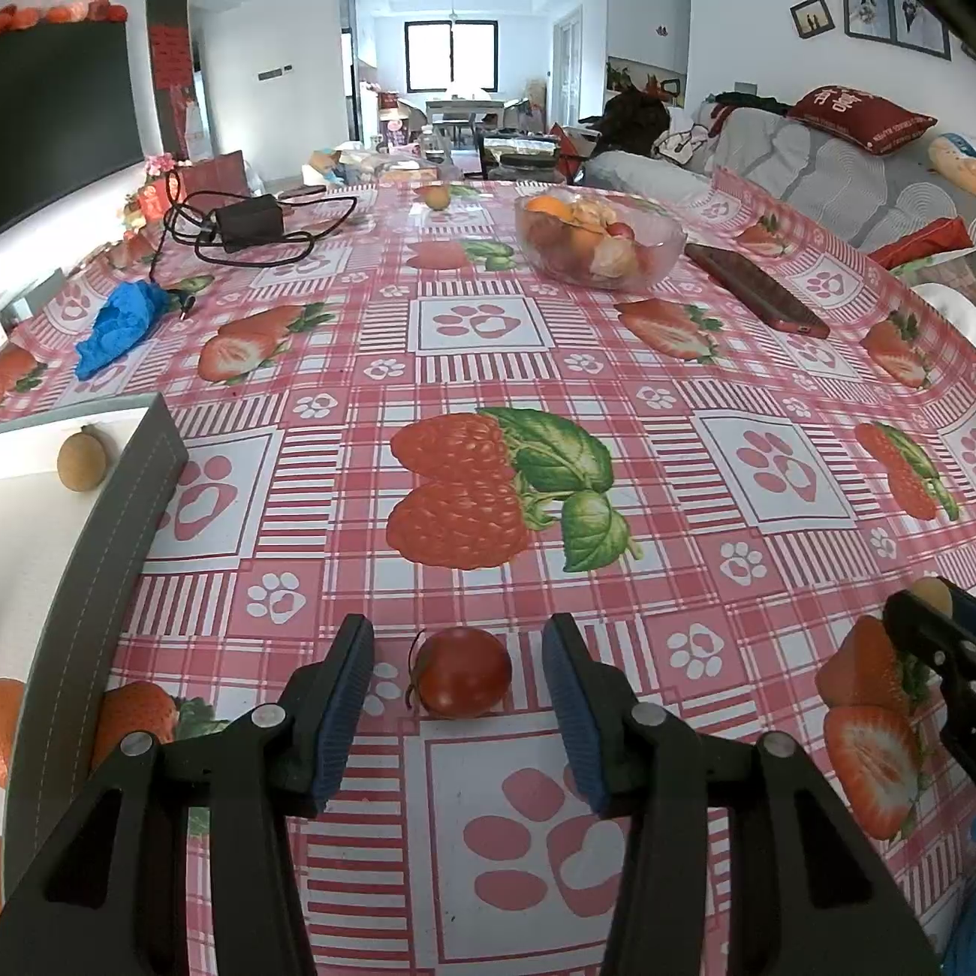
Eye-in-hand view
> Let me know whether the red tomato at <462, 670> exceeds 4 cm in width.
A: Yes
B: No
B: No
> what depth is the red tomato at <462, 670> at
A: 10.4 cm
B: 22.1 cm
A: 10.4 cm
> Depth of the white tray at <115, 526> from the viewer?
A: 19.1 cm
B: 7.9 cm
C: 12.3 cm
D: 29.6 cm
C: 12.3 cm
